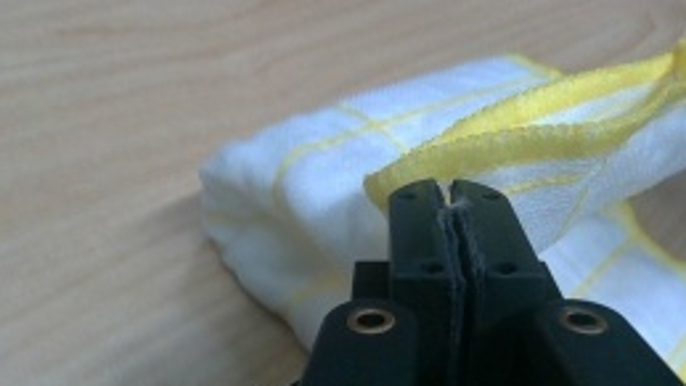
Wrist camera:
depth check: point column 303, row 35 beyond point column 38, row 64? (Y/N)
Y.
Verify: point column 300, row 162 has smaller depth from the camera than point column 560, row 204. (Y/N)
N.
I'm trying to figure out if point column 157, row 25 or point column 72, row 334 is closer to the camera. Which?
point column 72, row 334
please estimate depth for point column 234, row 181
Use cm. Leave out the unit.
16.5
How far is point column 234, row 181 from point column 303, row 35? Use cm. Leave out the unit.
11.0
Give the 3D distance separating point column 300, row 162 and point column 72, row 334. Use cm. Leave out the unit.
7.3
